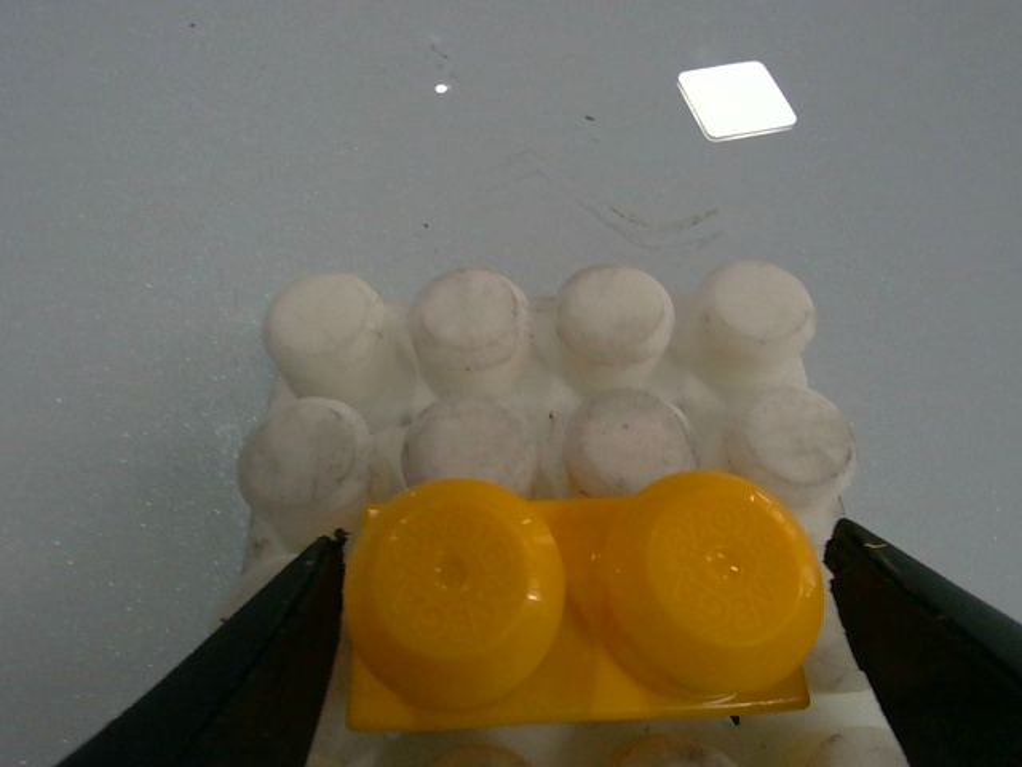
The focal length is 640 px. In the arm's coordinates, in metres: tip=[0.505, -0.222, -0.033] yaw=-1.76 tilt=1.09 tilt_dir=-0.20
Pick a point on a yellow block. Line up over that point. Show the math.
Yellow block: at (578, 600)
Going straight down, the gripper lands at: (566, 527)
Gap right in the picture ≈ 0.000 m
Gap up in the picture ≈ -0.014 m
Picture right, in the arm's axes = (cos(yaw), sin(yaw)) = (cos(-1.76), sin(-1.76)) = (-0.188, -0.982)
Picture up, in the arm's axes = (-sin(yaw), cos(yaw)) = (0.982, -0.188)
Move = gap right * picture right + gap up * picture up = 0.000 * (-0.188, -0.982) + (-0.014) * (0.982, -0.188) = (-0.014, 0.003) m
Goal = tip + move = (0.505, -0.222) + (-0.014, 0.003) = (0.491, -0.219) m
Distance to move = sqrt((-0.014)^2 + 0.003^2) = 0.014 m
Lined up before moving (within 0.02 m)? 0.014 < 0.02, so yes
